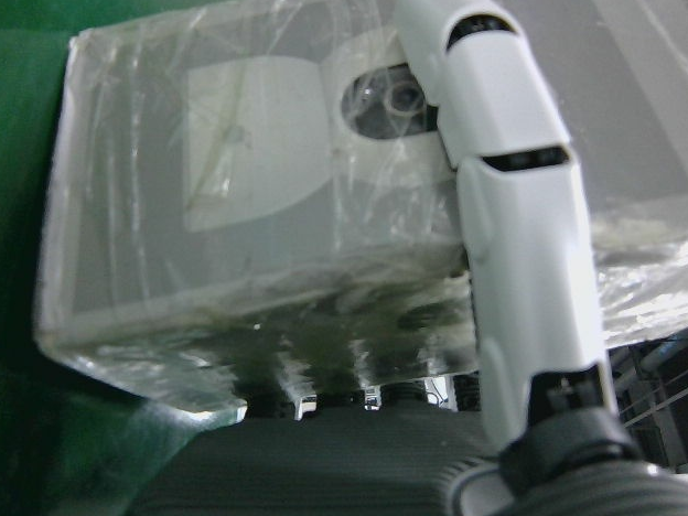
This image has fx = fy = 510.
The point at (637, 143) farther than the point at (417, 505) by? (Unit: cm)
3.0 cm.
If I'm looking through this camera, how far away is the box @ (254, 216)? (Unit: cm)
14.2 cm.
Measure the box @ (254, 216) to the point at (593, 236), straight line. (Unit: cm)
9.2 cm.
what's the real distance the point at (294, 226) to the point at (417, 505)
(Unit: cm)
7.6 cm.
